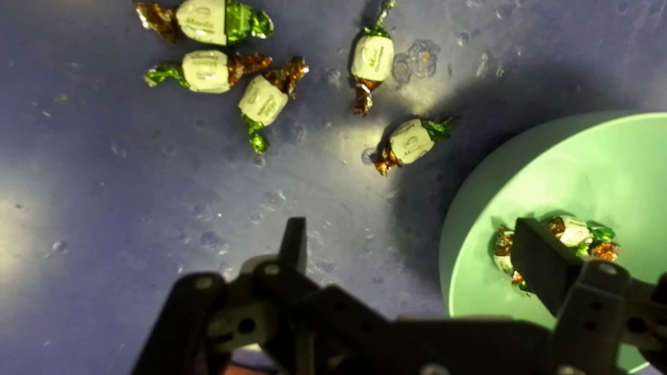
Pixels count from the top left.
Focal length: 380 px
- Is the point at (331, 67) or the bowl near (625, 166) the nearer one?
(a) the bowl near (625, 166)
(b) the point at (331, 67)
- b
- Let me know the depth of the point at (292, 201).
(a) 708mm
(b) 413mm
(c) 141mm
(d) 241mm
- d
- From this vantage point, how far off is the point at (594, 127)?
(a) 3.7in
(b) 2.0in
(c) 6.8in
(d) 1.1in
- c
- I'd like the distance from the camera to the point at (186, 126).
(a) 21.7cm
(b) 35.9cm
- a
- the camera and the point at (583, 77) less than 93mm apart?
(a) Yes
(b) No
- b
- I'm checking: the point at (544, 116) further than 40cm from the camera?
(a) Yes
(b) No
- b
